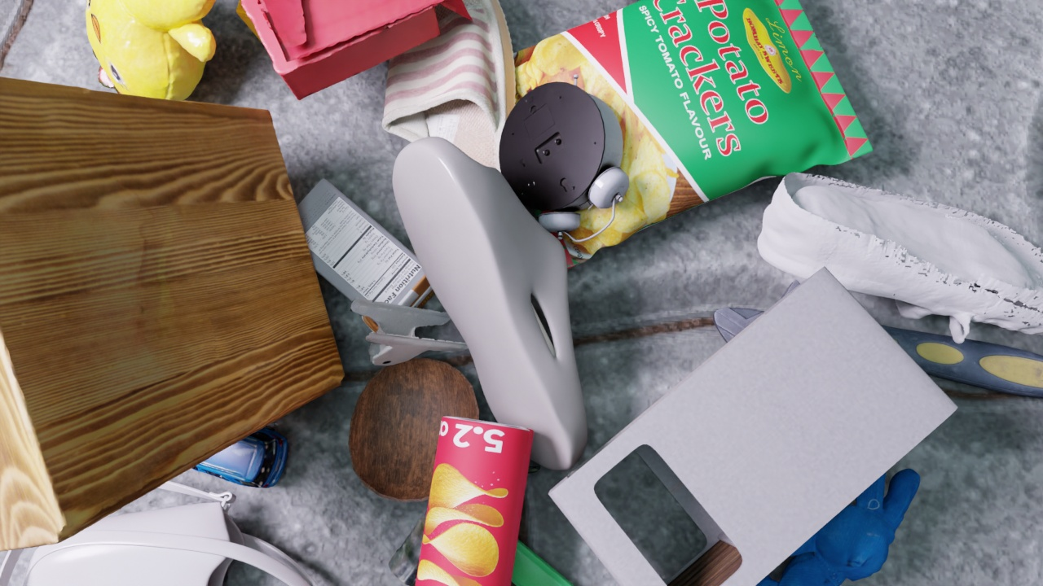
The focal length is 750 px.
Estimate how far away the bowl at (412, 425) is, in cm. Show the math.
Edge pixels: (446, 362), (366, 485)
Actual size parallel to the image plane: about 11.7 cm
Size in pixels = sqrt((446 - 366)^2 + (485 - 362)^2) = 147 px
Distance = focal length * actual size / size in pixels = 750 * 11.7 / 147 = 59.7 cm
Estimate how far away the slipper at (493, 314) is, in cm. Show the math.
Edge pixels: (423, 137), (577, 461)
Actual size parallel to the image plane: about 26.7 cm
Size in pixels = sqrt((577 - 423)^2 + (461 - 137)^2) = 359 px
Distance = focal length * actual size / size in pixels = 750 * 26.7 / 359 = 55.8 cm
